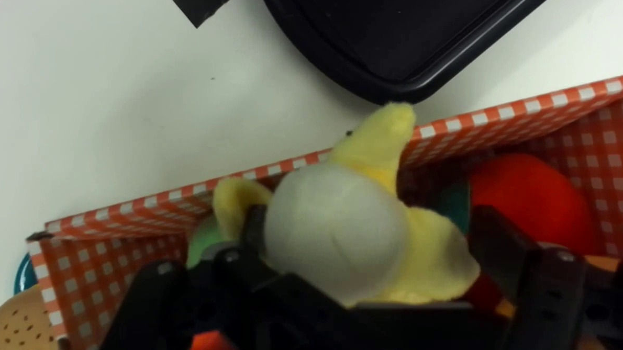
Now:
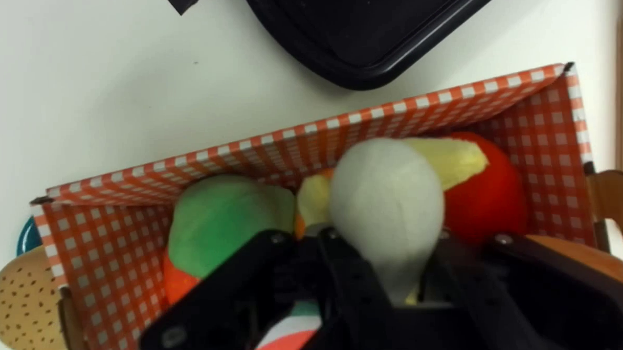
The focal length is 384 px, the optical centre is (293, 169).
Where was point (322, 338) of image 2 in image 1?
on the gripper
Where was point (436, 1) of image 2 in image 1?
[475, 8]
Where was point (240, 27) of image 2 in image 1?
[260, 39]
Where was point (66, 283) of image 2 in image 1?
[65, 333]
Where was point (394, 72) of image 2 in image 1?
[432, 86]
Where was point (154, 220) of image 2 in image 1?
[166, 252]
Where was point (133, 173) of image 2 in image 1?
[145, 204]
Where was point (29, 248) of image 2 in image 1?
[27, 286]
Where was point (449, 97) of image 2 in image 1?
[516, 112]
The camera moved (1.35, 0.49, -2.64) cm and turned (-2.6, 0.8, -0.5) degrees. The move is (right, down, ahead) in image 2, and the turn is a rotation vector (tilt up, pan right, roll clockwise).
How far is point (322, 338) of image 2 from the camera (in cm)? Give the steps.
Match in image 1: it moves with the camera, so can't triangulate
Depth by eye ≈ 8.6 cm
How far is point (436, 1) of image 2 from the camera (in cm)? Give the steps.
Match in image 1: (475, 8)
Lens distortion: small
With the camera's turn undone = (475, 8) rotated by (2.6, -0.8, 0.5) degrees = (474, -10)
Shift in x = 474 − 436 = 38 px
Pixels from centre = 474 − 293 = 181 px
Depth = (focal length × move right − pixels from centre × move ahead) / shift = (384 × 1.35 − 181 × (-2.64)) / 38 = (518.4 − (-477.84)) / 38 = 996.24 / 38 = 26.2 cm
